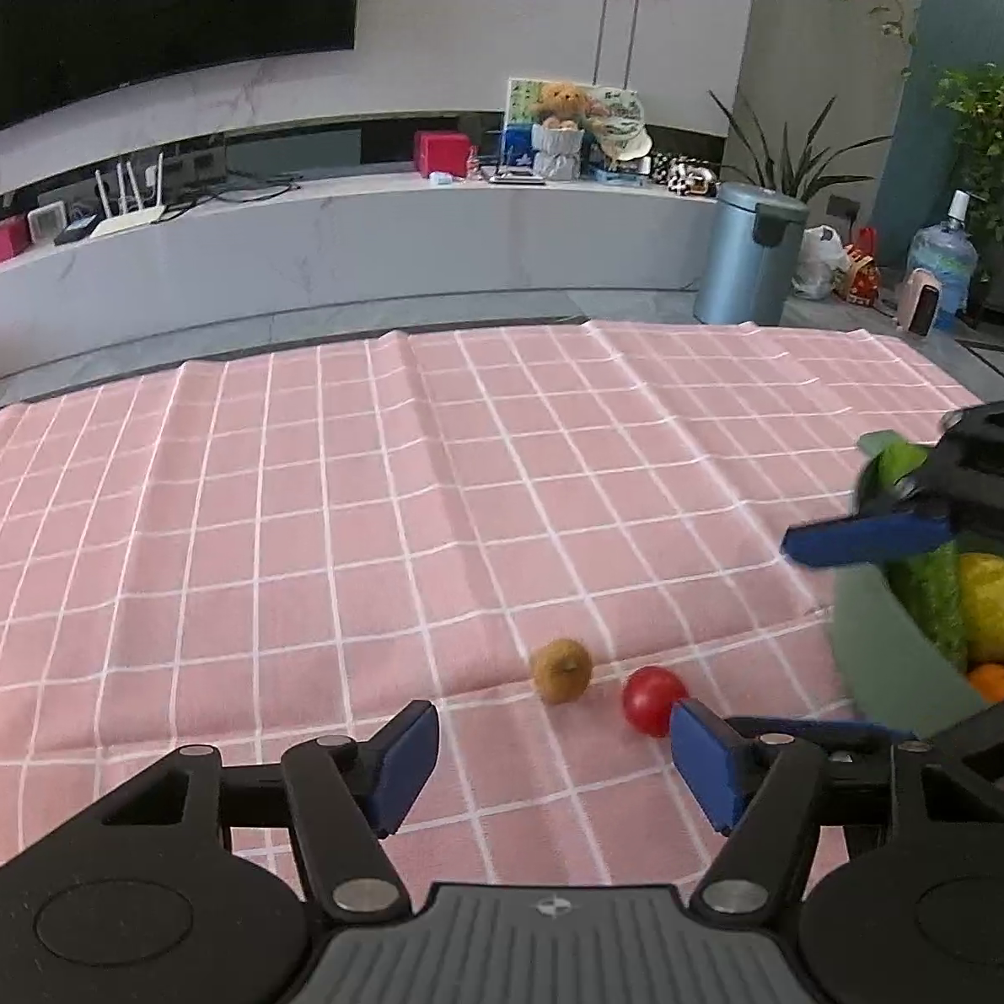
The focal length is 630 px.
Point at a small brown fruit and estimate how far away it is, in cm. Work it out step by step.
Pixel: (561, 668)
Edge pixels: (556, 639), (568, 701)
Span in pixels = √((568 - 556)² + (701 - 639)²) = 63 px
Physical span ≈ 2.6 cm
Distance = focal length · physical span / span in pixels = 630 · 2.6 / 63 = 26.0 cm
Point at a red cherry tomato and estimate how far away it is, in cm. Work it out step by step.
Pixel: (650, 690)
Edge pixels: (634, 728), (667, 670)
Span in pixels = √((667 - 634)² + (728 - 670)²) = 67 px
Physical span ≈ 2.6 cm
Distance = focal length · physical span / span in pixels = 630 · 2.6 / 67 = 24.4 cm
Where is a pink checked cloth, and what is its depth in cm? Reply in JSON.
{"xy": [252, 557], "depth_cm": 29.3}
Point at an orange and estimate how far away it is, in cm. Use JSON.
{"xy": [996, 683], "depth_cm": 22.8}
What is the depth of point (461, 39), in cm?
123.1
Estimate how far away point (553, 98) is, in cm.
139.1
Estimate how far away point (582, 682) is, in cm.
24.9
